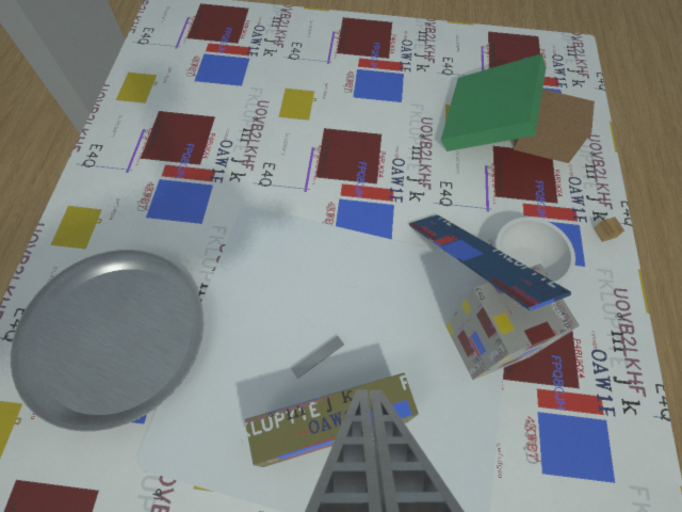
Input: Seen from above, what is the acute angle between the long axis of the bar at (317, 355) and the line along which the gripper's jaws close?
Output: 36°.
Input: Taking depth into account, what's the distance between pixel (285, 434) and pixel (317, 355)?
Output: 11.0 centimetres.
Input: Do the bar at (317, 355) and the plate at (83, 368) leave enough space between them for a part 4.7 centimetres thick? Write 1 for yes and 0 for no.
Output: 1
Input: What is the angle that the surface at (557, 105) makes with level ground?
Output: 0°.
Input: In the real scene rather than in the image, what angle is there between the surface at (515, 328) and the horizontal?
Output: 0°.
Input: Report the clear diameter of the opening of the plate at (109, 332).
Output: 19.7 centimetres.
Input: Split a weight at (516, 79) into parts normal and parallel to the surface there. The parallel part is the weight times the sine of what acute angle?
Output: 35°.
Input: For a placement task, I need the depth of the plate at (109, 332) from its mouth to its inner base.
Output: 1.7 centimetres.
